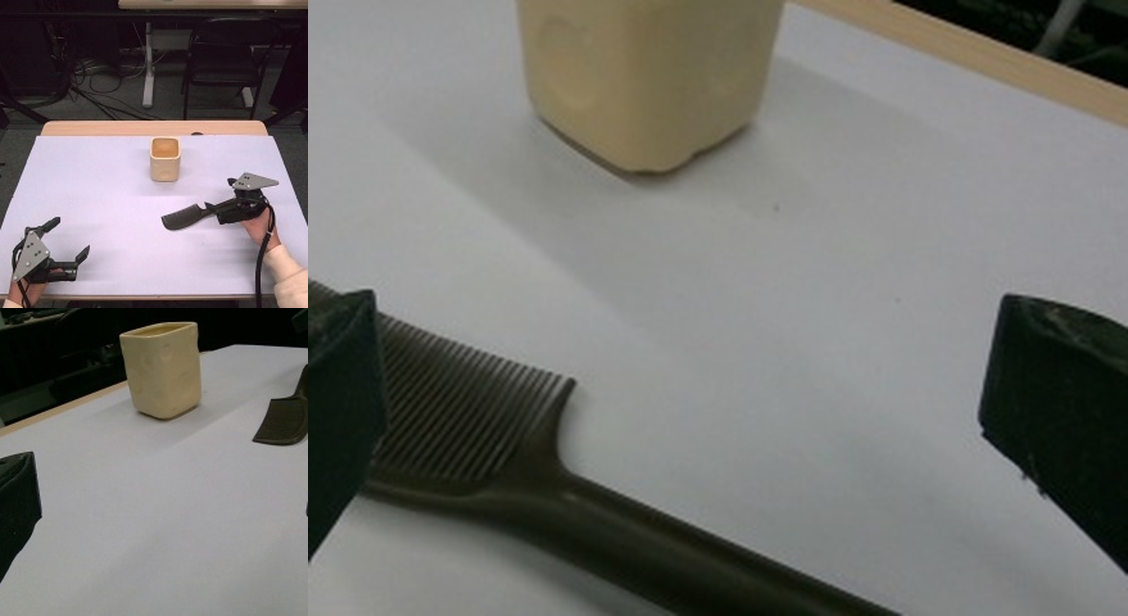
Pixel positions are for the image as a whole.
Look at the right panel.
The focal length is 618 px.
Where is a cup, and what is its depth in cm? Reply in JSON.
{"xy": [647, 35], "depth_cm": 19.4}
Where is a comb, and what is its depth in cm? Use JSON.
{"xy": [485, 433], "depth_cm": 16.0}
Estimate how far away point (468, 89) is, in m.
0.287
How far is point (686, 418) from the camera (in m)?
0.175
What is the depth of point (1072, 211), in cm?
23.9
